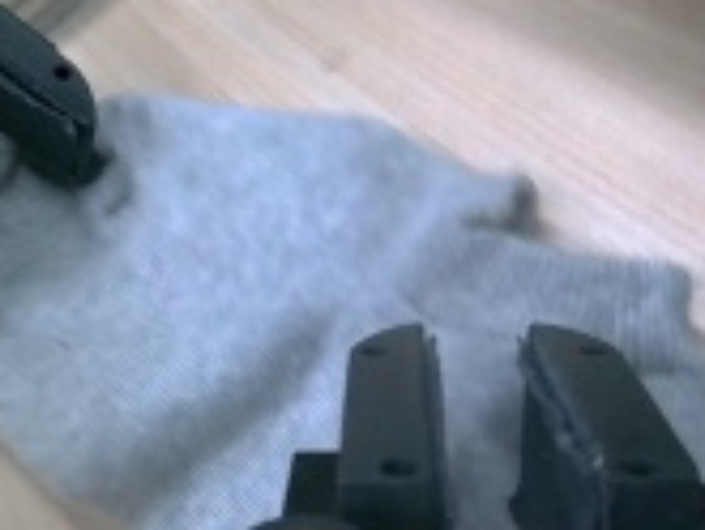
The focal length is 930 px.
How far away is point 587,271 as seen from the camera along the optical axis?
0.122 meters

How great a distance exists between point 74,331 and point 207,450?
4.4cm

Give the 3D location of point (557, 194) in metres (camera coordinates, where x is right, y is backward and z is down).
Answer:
(0.032, -0.145, -0.011)

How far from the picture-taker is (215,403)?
0.127m

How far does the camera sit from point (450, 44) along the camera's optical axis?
173 millimetres

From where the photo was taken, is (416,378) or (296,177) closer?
(416,378)

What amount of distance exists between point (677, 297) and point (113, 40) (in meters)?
0.149

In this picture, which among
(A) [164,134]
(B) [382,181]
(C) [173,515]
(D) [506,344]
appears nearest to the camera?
(D) [506,344]

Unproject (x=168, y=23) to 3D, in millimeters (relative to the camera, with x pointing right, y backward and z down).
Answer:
(-41, -214, -54)

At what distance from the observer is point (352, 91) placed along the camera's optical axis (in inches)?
6.98

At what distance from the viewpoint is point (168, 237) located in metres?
0.163

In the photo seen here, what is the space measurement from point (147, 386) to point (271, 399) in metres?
0.023

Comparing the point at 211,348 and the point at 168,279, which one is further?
the point at 168,279

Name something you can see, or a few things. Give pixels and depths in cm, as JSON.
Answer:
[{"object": "sock", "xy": [220, 326], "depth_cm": 13.7}]

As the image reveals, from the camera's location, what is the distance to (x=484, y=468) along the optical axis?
0.321 feet

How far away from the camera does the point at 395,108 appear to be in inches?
6.69

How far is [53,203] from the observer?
7.19 inches

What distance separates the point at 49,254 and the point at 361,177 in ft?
0.203
